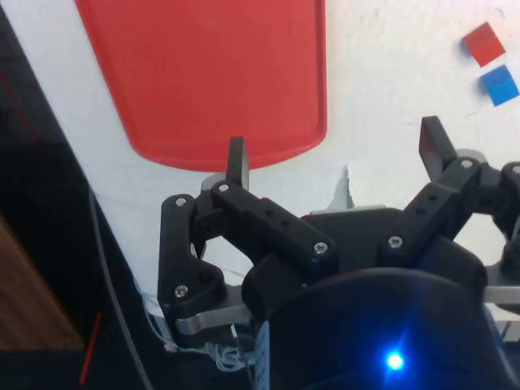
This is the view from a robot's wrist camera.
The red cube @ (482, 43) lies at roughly 52.6 cm from the camera.
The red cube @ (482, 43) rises 3.0 cm from the table.
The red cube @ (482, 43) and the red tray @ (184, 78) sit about 33.4 cm from each other.
